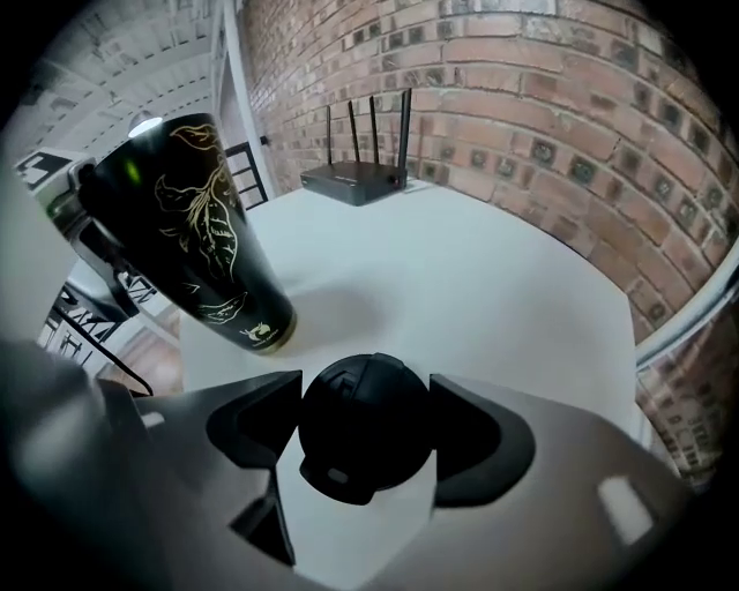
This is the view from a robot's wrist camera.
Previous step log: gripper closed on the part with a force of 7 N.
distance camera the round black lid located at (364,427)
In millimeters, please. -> About 87 mm.
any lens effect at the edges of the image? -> Fisheye distortion with dark corners
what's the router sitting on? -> The router is sitting on the white table.
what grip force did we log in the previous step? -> 7 N
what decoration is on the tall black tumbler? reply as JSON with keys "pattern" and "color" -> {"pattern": "leaf line art", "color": "gold"}
